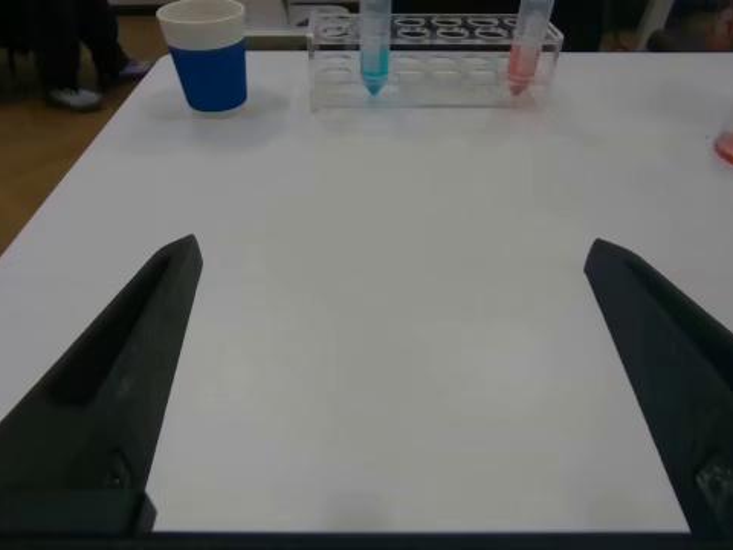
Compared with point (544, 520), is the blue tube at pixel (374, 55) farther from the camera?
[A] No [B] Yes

[B] Yes

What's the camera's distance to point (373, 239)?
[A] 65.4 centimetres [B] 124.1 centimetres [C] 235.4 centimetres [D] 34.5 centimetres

[D] 34.5 centimetres

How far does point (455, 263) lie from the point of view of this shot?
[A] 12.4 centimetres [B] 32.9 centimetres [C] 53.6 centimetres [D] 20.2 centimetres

[B] 32.9 centimetres

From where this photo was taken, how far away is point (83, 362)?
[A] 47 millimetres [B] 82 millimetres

[B] 82 millimetres

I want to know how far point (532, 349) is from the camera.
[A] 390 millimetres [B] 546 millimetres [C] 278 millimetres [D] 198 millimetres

[C] 278 millimetres

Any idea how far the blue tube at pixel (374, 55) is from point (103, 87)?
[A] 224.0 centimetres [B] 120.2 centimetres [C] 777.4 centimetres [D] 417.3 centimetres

[A] 224.0 centimetres

